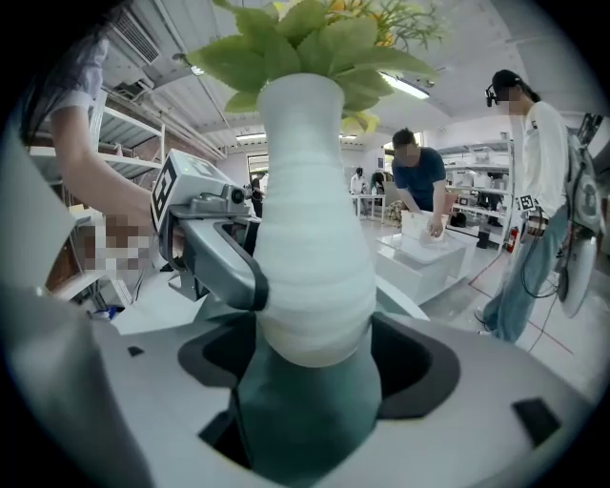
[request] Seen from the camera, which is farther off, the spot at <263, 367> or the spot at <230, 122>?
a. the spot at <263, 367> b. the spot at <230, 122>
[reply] b
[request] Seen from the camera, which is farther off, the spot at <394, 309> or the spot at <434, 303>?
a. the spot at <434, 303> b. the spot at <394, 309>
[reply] a
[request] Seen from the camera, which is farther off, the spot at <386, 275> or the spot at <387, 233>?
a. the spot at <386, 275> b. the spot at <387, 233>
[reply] b
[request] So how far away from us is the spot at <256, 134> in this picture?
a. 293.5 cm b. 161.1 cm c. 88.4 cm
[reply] a
